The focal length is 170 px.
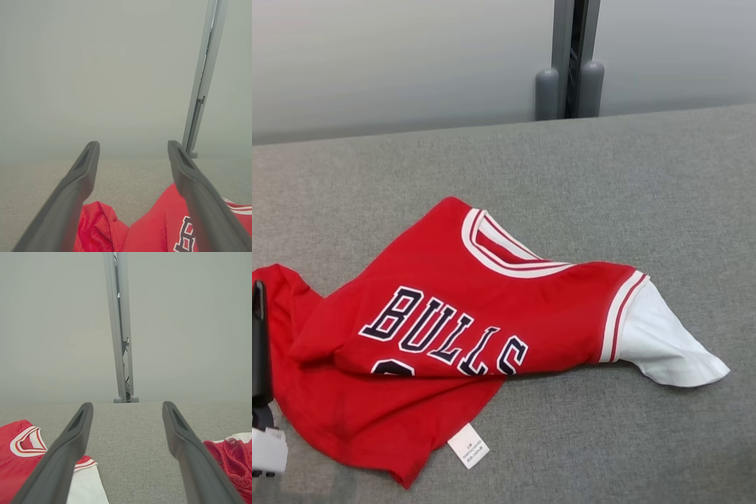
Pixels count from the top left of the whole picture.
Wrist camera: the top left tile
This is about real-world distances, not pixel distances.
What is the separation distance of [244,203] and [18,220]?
408 millimetres

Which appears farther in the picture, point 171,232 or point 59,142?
point 59,142

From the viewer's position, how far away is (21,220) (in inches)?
10.93

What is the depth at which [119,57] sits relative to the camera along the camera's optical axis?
0.622 m

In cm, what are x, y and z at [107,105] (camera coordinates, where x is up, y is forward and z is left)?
(8.1, 67.8, 7.0)

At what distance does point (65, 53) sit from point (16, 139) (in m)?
0.389

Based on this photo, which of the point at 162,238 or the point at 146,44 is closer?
the point at 162,238

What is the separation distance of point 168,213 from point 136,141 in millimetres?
517

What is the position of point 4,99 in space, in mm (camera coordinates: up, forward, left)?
(95, 635, 434)

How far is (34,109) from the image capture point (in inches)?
25.87

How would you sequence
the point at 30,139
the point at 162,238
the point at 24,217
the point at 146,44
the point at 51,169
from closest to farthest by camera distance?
the point at 162,238, the point at 24,217, the point at 51,169, the point at 146,44, the point at 30,139

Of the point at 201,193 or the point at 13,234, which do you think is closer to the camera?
the point at 201,193

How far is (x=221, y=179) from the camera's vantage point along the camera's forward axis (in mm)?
385

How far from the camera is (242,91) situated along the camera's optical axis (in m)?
0.701

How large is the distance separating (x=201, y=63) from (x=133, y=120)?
0.346m

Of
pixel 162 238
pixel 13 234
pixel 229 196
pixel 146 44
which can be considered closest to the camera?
pixel 162 238

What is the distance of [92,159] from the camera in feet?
0.295

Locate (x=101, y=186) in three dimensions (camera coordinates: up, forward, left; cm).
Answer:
(-12.8, 35.6, 4.9)

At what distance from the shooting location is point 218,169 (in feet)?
1.413

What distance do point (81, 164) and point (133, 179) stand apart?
315 mm

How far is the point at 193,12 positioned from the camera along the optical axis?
586 millimetres

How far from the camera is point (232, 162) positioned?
46.9 cm

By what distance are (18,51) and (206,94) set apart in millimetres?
710
